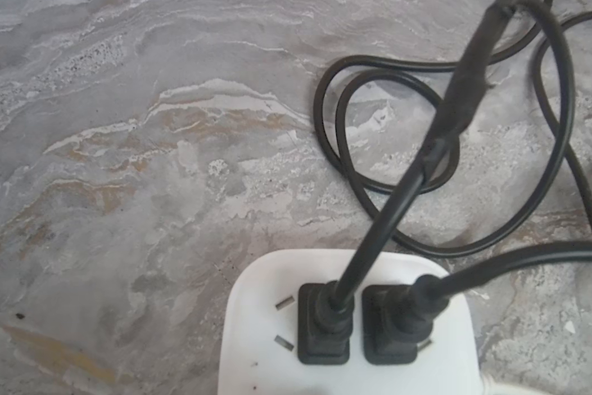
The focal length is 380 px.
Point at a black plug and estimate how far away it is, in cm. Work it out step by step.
Location: (332, 329)
Edges: (298, 322), (352, 323)
Span in the image = √((352 − 298)² + (323 − 322)²) = 54 px
True span ≈ 1.8 cm
Depth = focal length × true span / span in the image = 380 × 1.8 / 54 = 12.7 cm
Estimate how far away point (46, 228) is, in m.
0.159
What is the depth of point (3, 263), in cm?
15.3
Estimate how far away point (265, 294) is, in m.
0.133
